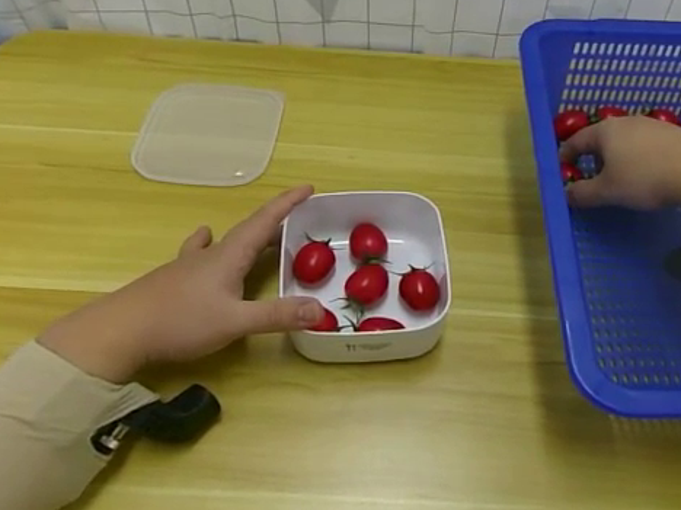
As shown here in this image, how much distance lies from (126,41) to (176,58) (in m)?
0.057

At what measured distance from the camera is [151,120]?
61.9cm

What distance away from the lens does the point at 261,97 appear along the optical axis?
0.635 m

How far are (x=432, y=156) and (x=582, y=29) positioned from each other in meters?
0.176

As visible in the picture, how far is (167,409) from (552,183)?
284mm

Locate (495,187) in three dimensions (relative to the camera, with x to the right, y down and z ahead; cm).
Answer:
(13.2, -6.4, 58.6)

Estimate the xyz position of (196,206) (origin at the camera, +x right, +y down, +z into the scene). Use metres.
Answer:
(-0.113, -0.044, 0.576)

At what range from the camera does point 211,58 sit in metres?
0.687

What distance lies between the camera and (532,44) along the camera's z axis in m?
0.518

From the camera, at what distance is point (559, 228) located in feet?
1.408

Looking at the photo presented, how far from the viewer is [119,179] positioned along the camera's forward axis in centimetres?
59.8

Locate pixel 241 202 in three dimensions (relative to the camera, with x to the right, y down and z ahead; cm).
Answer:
(-7.9, -4.7, 57.9)

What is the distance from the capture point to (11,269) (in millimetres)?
537

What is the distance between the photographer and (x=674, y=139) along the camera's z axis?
1.506 feet

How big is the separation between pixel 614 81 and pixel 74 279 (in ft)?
1.502

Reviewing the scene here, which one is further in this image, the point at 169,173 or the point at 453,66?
the point at 453,66

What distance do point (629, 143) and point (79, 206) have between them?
0.425 m

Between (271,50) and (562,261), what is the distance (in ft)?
1.355

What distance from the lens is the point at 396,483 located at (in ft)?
1.505
